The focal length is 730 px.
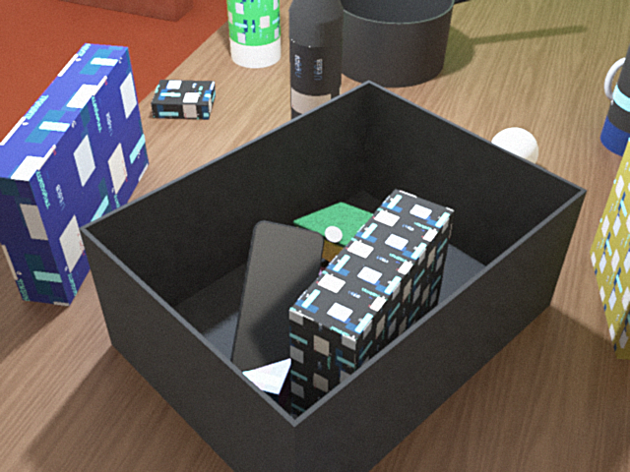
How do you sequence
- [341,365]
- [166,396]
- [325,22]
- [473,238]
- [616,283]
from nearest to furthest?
[341,365] → [166,396] → [616,283] → [473,238] → [325,22]

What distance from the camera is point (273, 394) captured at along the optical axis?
70.2cm

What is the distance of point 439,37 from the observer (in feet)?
3.873

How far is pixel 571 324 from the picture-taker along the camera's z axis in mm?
823

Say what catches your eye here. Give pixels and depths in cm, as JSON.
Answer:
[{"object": "box", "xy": [367, 295], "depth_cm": 62.5}]

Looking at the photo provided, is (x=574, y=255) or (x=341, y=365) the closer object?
(x=341, y=365)

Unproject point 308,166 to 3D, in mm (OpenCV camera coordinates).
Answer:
(-8, -84, 885)

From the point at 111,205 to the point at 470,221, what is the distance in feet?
1.474

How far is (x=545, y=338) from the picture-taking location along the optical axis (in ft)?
2.647

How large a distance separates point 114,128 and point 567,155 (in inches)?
25.22

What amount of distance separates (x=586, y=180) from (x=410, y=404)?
51.1 centimetres

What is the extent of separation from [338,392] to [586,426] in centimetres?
31.5

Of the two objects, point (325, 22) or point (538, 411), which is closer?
point (538, 411)

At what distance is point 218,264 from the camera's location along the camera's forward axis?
2.801 ft

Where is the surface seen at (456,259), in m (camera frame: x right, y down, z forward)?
(0.174, 0.029, 0.897)

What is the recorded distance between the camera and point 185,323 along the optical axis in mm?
597

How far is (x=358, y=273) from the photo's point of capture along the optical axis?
64.5 centimetres

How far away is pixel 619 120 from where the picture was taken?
1.041 metres
